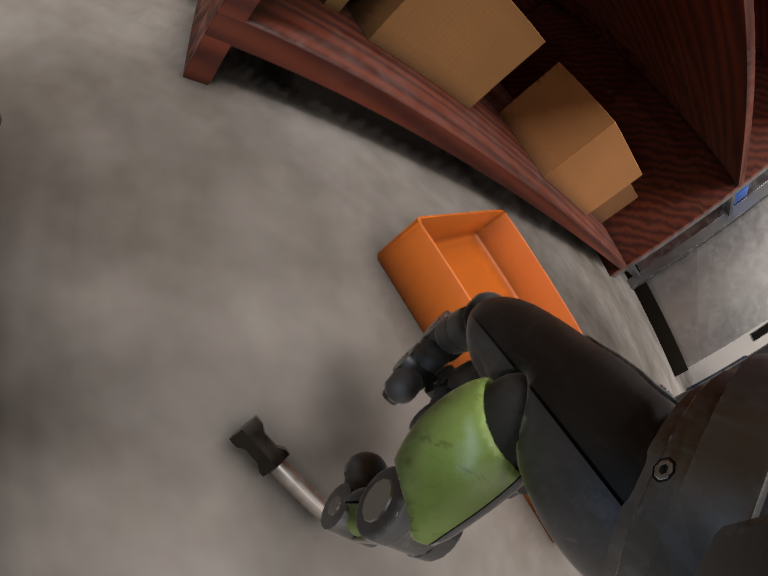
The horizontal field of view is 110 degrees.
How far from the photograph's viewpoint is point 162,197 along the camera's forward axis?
0.243 m

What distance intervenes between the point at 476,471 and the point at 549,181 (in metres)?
0.926

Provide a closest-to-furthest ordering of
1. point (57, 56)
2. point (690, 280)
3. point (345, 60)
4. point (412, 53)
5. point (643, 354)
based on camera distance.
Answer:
point (57, 56)
point (345, 60)
point (412, 53)
point (643, 354)
point (690, 280)

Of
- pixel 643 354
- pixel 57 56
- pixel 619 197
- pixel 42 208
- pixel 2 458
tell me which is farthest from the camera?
pixel 619 197

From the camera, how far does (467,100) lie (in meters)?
0.670

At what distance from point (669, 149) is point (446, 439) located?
5.331ft

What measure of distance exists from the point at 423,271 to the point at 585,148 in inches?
26.97

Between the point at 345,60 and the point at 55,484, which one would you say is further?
the point at 345,60

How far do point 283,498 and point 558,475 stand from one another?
0.180 metres

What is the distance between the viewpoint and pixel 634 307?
1.467 meters

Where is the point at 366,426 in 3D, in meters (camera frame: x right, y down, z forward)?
(-0.012, 0.095, 0.262)

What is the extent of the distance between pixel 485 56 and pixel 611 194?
26.16 inches

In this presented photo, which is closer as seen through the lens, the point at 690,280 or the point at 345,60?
the point at 345,60

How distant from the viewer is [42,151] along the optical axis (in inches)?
7.32

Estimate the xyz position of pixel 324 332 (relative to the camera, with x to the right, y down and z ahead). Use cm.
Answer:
(-4.3, 3.2, 28.3)

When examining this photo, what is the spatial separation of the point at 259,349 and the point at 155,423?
8.3 cm

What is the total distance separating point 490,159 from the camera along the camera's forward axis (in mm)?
577

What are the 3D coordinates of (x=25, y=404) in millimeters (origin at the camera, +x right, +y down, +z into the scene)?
(-167, 54, 127)

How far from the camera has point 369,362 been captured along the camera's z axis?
0.297 m

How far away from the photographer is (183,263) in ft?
0.759

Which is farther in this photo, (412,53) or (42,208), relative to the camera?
(412,53)

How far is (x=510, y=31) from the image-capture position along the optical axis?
54.7 centimetres

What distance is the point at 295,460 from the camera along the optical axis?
0.214m
